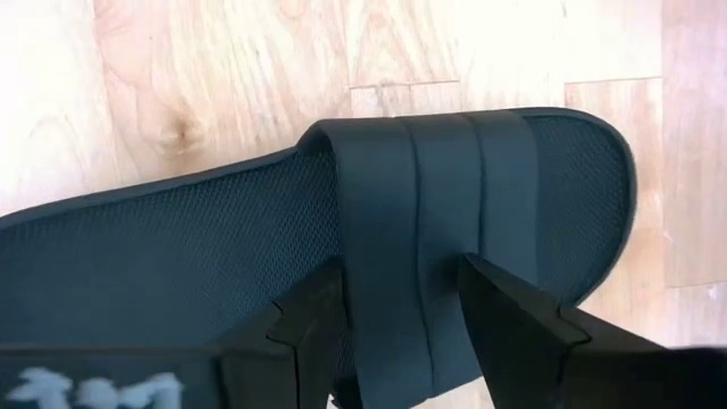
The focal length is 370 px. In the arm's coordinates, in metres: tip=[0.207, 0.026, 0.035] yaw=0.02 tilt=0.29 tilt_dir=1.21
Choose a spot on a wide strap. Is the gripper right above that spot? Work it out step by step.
Wide strap: at (415, 227)
Spot straight below the gripper: (397, 266)
Offset right in the picture ≈ 0.005 m
Offset up in the picture ≈ 0.012 m
Picture right, in the arm's axes = (cos(yaw), sin(yaw)) = (cos(0.02), sin(0.02)) = (1.000, 0.020)
Picture up, in the arm's axes = (-sin(yaw), cos(yaw)) = (-0.020, 1.000)
Move = offset right × picture right + offset up × picture up = 0.005 × (1.000, 0.020) + 0.012 × (-0.020, 1.000) = (0.005, 0.012) m
Target = tip + move = (0.207, 0.026) + (0.005, 0.012) = (0.212, 0.038) m
Length of the move = √(0.005² + 0.012²) = 0.013 m
Lined up (within 0.02 m)? 0.013 < 0.02, so yes
